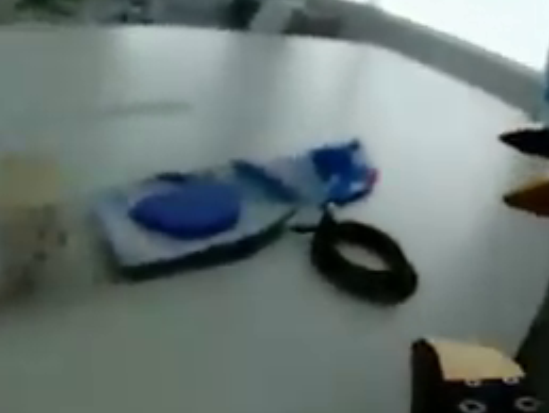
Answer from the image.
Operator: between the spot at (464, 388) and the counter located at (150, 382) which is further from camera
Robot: The counter located at (150, 382).
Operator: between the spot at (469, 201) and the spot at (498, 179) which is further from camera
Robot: The spot at (498, 179).
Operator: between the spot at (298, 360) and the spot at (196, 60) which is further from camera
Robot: The spot at (196, 60).
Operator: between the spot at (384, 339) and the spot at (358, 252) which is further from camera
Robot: The spot at (358, 252).
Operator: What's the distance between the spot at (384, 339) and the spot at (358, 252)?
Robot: 4.7 inches.
